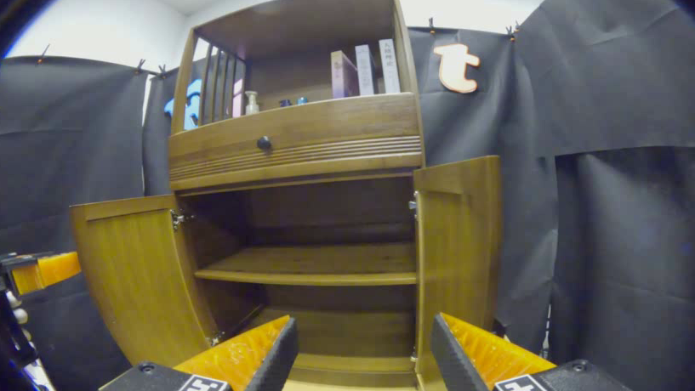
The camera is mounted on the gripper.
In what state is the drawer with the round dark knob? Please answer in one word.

Closed

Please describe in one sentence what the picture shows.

The picture shows a brown wooden cabinet with its two lower doors open and books on its upper shelf, standing before dark fabric hangings, with gripper fingers visible at the bottom edge.

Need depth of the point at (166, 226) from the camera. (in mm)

534

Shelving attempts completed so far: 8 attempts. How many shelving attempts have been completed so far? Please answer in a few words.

8 attempts

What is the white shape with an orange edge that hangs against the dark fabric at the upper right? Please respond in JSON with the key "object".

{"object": "letter t"}

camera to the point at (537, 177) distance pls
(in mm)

929

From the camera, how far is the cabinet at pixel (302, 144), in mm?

497

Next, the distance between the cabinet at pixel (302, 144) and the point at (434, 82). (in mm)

789

